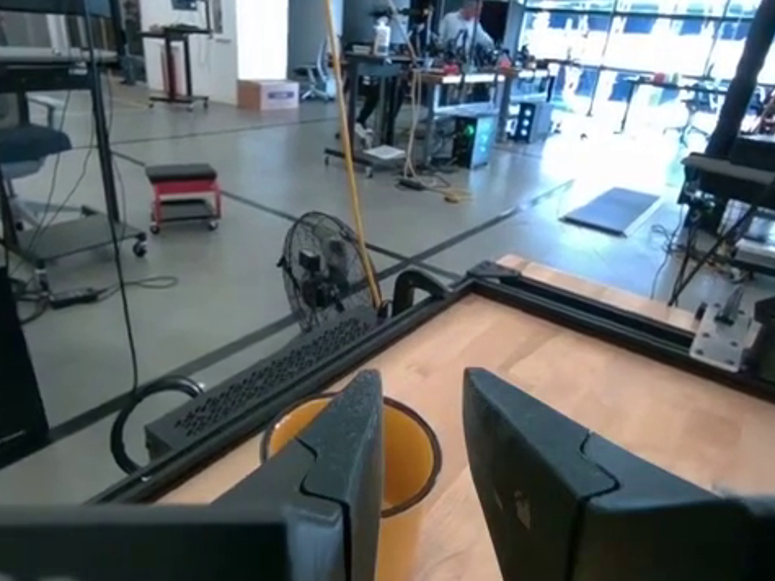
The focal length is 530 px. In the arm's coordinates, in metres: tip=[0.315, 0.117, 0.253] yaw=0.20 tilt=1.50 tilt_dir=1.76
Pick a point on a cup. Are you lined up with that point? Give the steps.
Cup: at (407, 459)
Spot straight below the gripper: below the image
Offset right in the image ≈ 0.035 m
Offset up in the image ≈ 0.195 m
Image right, in the arm's axes = (cos(yaw), sin(yaw)) = (cos(0.20), sin(0.20)) = (0.980, 0.199)
Image up, in the arm's axes = (-sin(yaw), cos(yaw)) = (-0.199, 0.980)
Move = offset right × image right + offset up × image up = 0.035 × (0.980, 0.199) + 0.195 × (-0.199, 0.980) = (-0.005, 0.198) m
Goal = tip + move = (0.315, 0.117) + (-0.005, 0.198) = (0.310, 0.315) m
Distance to move = √((-0.005)² + 0.198²) = 0.198 m
Lined up (within 0.02 m)? 0.198 ≥ 0.02, so no
